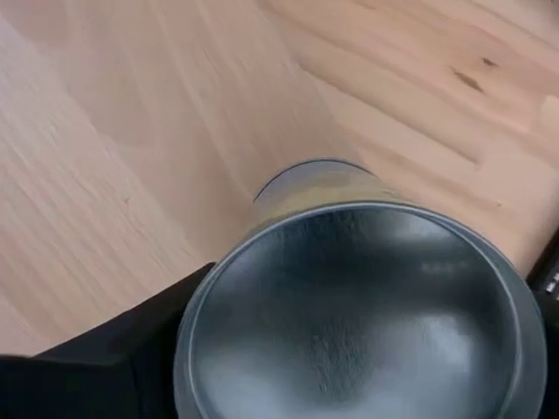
Q1. Range to pixel [519, 385]? Measure in cm.
A1. About 7.1 cm from the camera.

Q2. distance camera pixel [488, 40]
Measure in cm.
A2. Somewhere near 27.6 cm.

Q3. Pixel [227, 348] or pixel [52, 336], farther from camera?
A3. Pixel [52, 336] is more distant.

Q4. what depth is pixel [111, 255] at
Measure in cm.
A4. It's roughly 17.3 cm from the lens.

Q5. How far does pixel [52, 336] sit from pixel [15, 207]? Measure in cm.
A5. That's roughly 6.3 cm.

Q6. Can you tell how far pixel [349, 65] is from the camera? Measure in cm.
A6. Depth: 28.7 cm.

